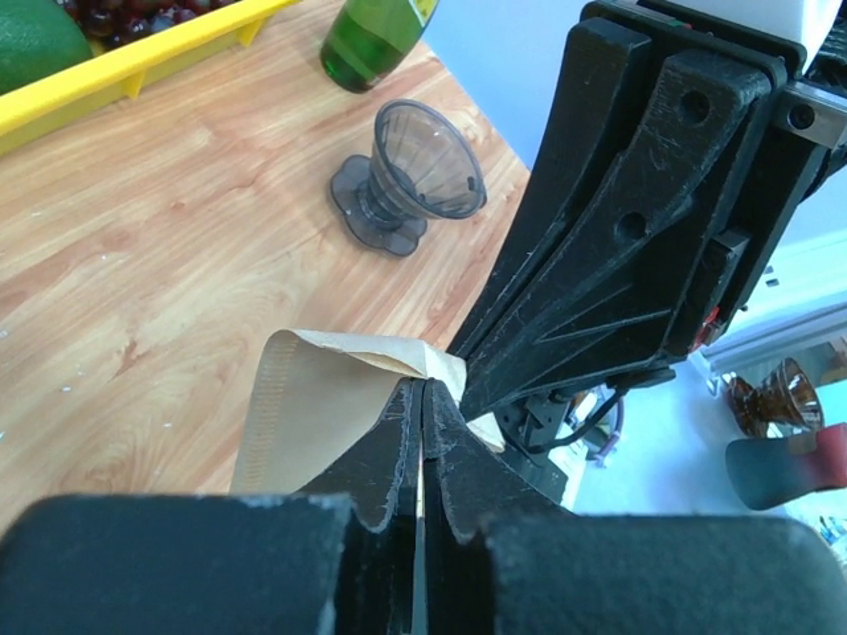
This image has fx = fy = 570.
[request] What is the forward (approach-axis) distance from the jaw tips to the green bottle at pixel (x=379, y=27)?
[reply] ~0.417 meters
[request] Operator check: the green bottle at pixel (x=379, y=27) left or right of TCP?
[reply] left
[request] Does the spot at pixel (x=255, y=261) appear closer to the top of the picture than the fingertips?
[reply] yes
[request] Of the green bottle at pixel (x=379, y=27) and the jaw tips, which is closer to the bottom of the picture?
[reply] the jaw tips
